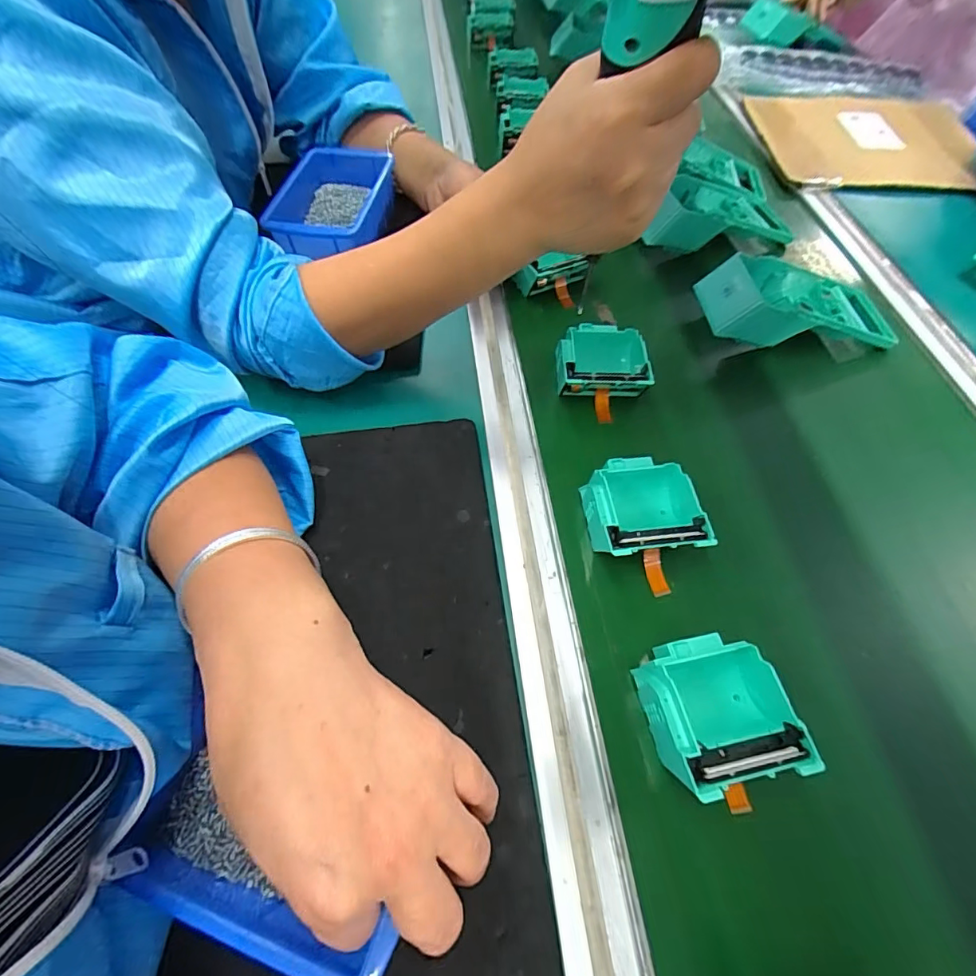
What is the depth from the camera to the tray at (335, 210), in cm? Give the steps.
Opposite edges: (261, 214), (390, 213)
Physical size parallel to the image plane: about 13.4 cm
Size in the image = sqrt((390 - 261)^2 + (214 - 213)^2) = 129 px
Focal length: about 480 px
Depth = focal length * physical size / size in the image = 480 * 13.4 / 129 = 49.9 cm
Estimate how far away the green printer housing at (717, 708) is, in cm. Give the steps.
Opposite edges: (670, 642), (723, 800)
Physical size parallel to the image plane: about 9.9 cm
Size in the image = sqrt((723 - 670)^2 + (800 - 642)^2) = 167 px
Depth = focal length * physical size / size in the image = 480 * 9.9 / 167 = 28.5 cm
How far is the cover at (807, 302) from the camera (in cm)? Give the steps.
Opposite edges: (697, 298), (873, 302)
Physical size parallel to the image plane: about 17.3 cm
Size in the image = sqrt((873 - 697)^2 + (302 - 298)^2) = 176 px
Depth = focal length * physical size / size in the image = 480 * 17.3 / 176 = 47.2 cm
